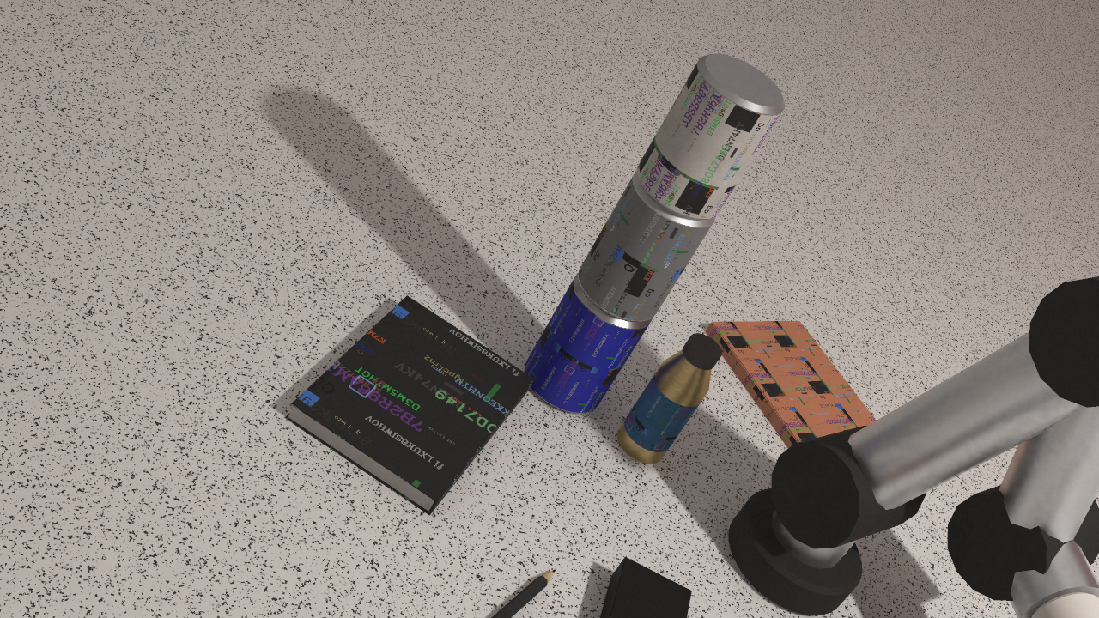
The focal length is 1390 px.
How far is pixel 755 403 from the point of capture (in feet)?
4.367

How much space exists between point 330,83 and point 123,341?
0.487 m

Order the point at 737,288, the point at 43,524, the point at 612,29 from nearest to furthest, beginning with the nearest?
the point at 43,524 → the point at 737,288 → the point at 612,29

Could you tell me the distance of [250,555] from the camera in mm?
936

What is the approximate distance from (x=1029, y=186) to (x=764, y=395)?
0.943m

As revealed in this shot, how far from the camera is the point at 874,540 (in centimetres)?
124.8

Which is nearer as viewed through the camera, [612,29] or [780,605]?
[780,605]

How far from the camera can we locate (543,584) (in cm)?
102.1

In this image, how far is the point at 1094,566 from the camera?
137.1 cm

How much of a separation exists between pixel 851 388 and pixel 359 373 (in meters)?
0.546

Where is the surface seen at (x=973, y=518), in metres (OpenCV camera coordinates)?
(0.330, 0.164, 1.083)

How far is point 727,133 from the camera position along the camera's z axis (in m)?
1.024

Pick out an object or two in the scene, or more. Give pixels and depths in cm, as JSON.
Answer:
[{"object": "can", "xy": [639, 256], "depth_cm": 109.5}]

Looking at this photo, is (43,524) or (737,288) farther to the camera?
(737,288)

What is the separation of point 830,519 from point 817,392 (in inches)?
12.10

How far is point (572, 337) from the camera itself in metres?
1.153

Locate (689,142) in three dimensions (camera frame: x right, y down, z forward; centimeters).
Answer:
(10.4, -12.5, 103.7)

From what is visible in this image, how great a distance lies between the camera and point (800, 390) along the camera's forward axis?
135.7 cm
